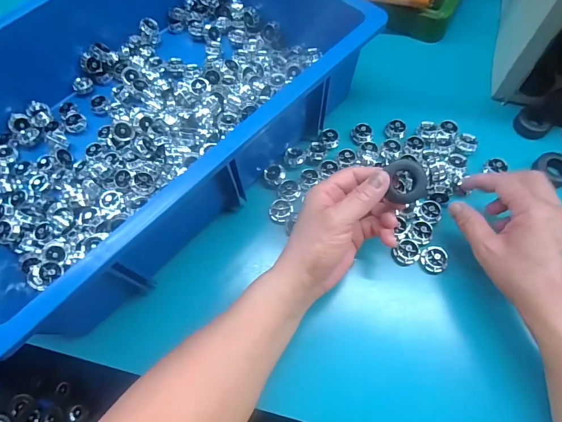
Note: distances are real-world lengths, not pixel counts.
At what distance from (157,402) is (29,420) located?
0.40 m

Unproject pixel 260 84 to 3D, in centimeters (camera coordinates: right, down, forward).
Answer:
(-2.5, -15.4, 43.5)

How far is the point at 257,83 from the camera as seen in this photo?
43.4cm

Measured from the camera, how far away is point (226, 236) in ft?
1.31

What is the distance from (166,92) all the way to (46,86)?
200mm

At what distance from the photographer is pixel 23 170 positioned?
40.3 centimetres

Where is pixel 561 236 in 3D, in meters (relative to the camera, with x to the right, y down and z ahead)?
(0.213, 0.019, 0.272)

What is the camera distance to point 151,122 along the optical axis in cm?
40.4

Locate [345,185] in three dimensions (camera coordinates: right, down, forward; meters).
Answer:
(0.057, -0.022, 0.317)

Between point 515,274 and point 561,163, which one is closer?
point 515,274

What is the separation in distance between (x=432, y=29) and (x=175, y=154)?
1.271 feet

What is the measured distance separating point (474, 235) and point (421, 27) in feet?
1.06

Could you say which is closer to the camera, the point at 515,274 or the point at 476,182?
the point at 515,274

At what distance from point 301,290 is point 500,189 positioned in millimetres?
197

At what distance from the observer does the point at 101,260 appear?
0.864 ft

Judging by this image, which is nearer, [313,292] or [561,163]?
[313,292]

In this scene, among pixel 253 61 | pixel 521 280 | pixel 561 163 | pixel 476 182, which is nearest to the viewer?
pixel 521 280

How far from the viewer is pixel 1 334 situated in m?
0.25

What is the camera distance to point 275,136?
0.42 meters

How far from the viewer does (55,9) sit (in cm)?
44.3

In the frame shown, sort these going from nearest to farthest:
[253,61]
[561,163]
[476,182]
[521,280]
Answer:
[521,280]
[476,182]
[561,163]
[253,61]

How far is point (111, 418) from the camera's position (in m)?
0.27

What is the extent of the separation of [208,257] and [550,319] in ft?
1.01
